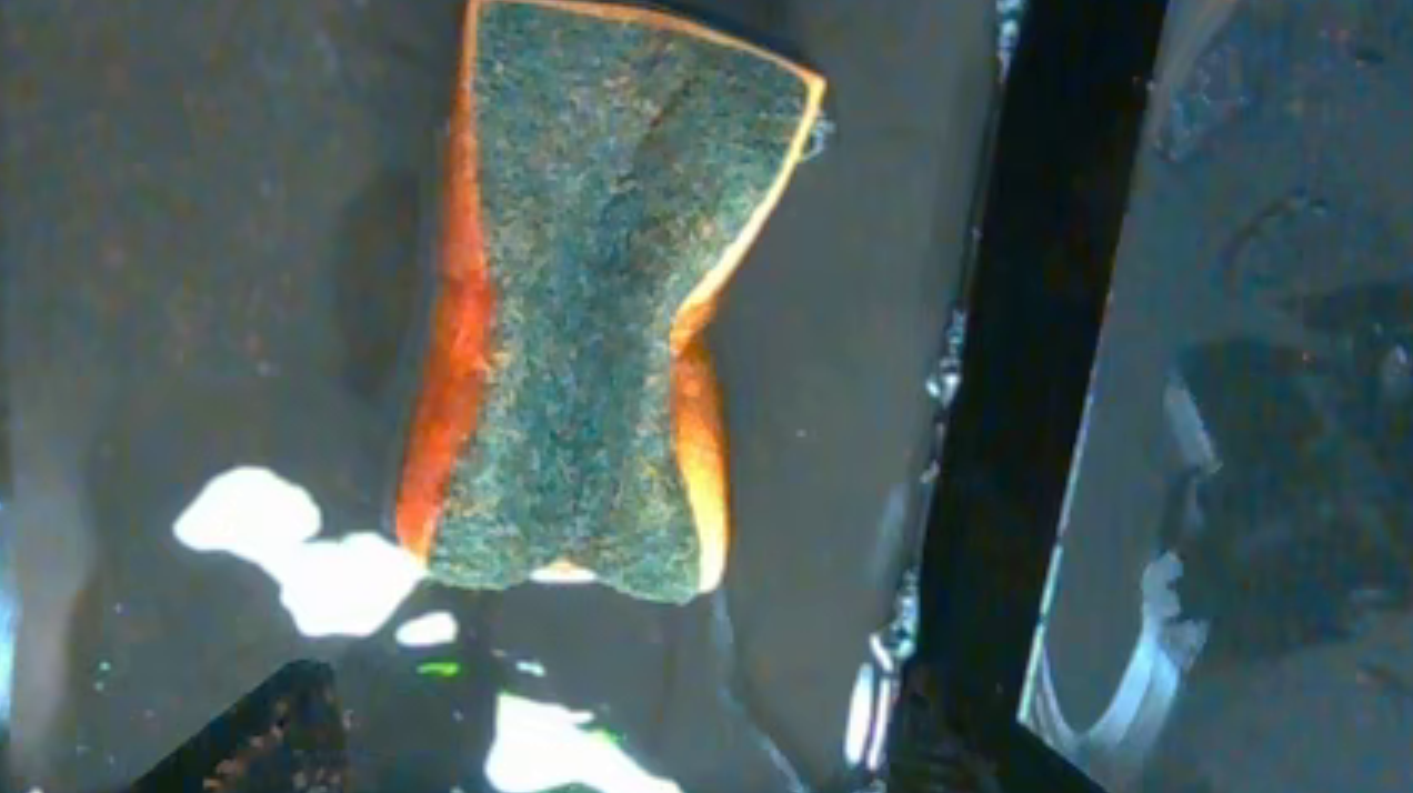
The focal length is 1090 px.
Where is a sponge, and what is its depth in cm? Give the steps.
Location: (628, 134)
Opposite edges: (570, 577), (650, 7)
Size in the image = √((650 − 570)² + (577 − 7)²) = 576 px
Real size ≈ 8.8 cm
Depth = focal length × real size ÷ size in the image = 1090 × 8.8 ÷ 576 = 16.7 cm
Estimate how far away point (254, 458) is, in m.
0.190
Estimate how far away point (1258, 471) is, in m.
0.211
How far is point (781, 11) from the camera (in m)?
0.181
